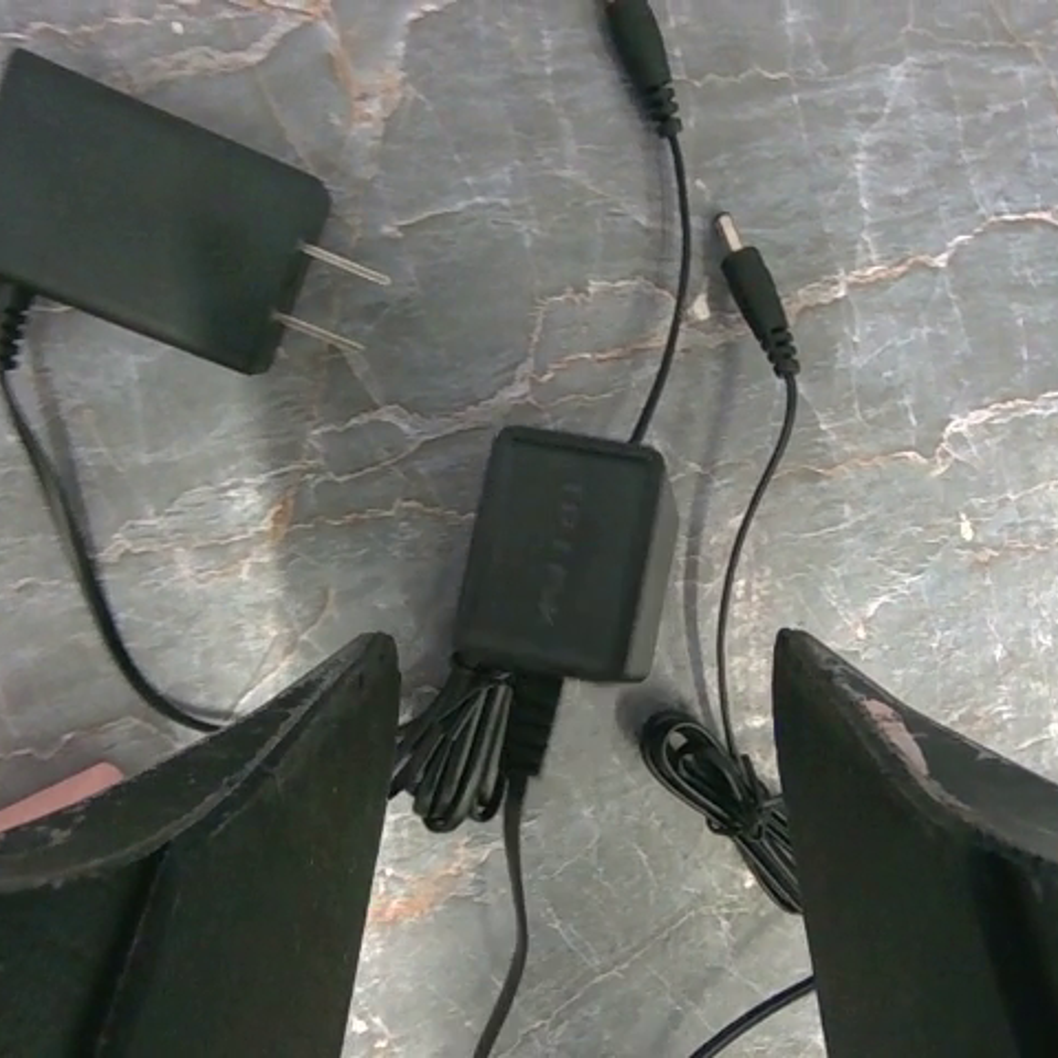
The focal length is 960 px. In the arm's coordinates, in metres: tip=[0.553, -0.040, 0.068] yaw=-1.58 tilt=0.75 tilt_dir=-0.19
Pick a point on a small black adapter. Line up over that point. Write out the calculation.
Small black adapter: at (565, 552)
Where the gripper would land: (569, 630)
Gap right in the picture ≈ 0.000 m
Gap up in the picture ≈ 0.012 m
Picture right, in the arm's axes = (cos(yaw), sin(yaw)) = (cos(-1.58), sin(-1.58)) = (-0.009, -1.000)
Picture up, in the arm's axes = (-sin(yaw), cos(yaw)) = (1.000, -0.009)
Move = gap right · picture right + gap up · picture up = 0.000 · (-0.009, -1.000) + 0.012 · (1.000, -0.009) = (0.012, 0.000) m
Target = tip + move = (0.553, -0.040) + (0.012, 0.000) = (0.565, -0.040) m
Distance to move = √(0.012² + 0.000²) = 0.012 m
Lined up to begin with (within 0.02 m)? 0.012 < 0.02, so yes
